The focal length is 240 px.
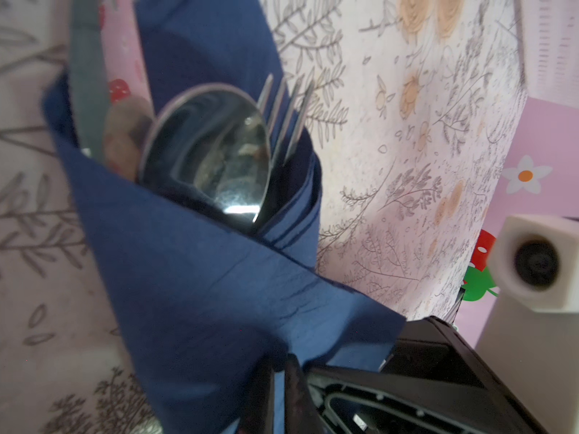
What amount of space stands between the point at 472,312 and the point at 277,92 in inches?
26.15

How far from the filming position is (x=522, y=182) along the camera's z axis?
452 mm

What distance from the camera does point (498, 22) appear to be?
19.9cm

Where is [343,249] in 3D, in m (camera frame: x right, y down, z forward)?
(0.029, 0.017, 0.133)

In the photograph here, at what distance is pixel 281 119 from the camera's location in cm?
7.9

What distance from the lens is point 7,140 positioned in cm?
4.2

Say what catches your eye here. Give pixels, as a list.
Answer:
- slender glossy grey utensils (206,150)

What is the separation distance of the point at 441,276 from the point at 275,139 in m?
0.350

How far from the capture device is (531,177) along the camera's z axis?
0.444 m

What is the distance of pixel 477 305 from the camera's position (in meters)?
0.534

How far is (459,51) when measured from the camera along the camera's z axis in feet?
0.543

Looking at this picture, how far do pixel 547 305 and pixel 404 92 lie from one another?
0.107 metres

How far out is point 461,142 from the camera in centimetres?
22.5

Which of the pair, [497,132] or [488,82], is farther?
[497,132]

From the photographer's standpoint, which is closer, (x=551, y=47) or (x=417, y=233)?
(x=417, y=233)

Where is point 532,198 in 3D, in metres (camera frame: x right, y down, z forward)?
(0.427, -0.030, 0.446)

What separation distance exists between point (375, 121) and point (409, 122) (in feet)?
0.121

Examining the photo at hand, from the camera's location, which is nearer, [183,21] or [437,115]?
[183,21]
